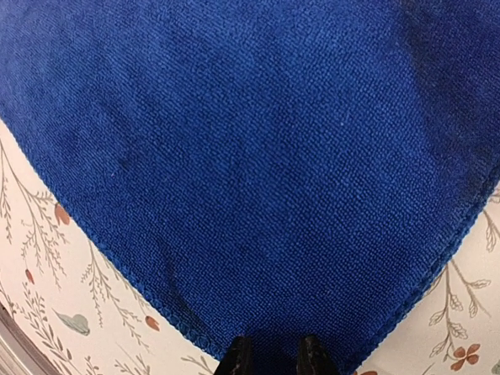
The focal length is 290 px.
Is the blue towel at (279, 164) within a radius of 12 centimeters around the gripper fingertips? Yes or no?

yes

